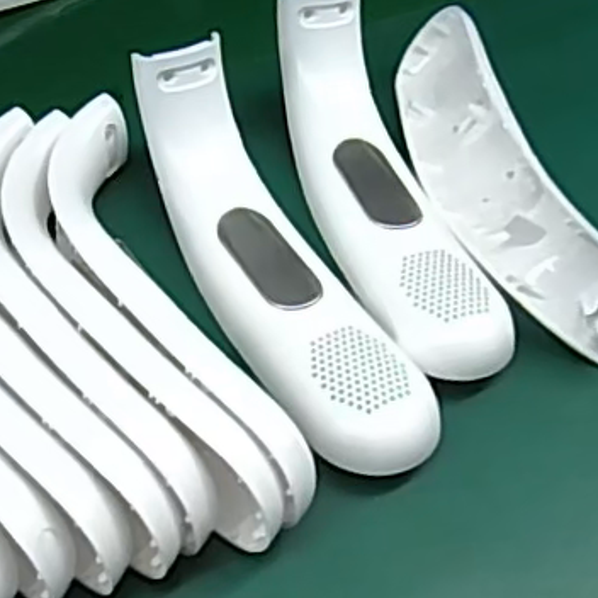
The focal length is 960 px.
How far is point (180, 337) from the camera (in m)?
0.341
